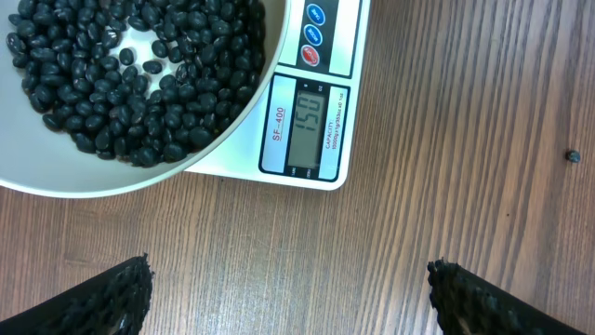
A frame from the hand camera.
Prompt: Please report the distance between the fingertips and the bowl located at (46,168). Reply in plain English.
Response: Distance is 126 mm.

Prompt: How much lateral travel brings the tool tip in line with the scale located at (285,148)? Reply in plain English.
Response: About 8 mm to the left, I think.

Prompt: Report the distance the display lies ahead of the fingertips along the gripper's heading. Reply in plain English.
Response: 118 mm more.

Prompt: how far is the display off the gripper centerline, left or right? Reply in plain English.
Response: Estimate: 4 mm to the right.

Prompt: How far must the jaws travel forward to reach the level of the scale? Reply in plain English.
Response: Roughly 117 mm ahead of the tips.

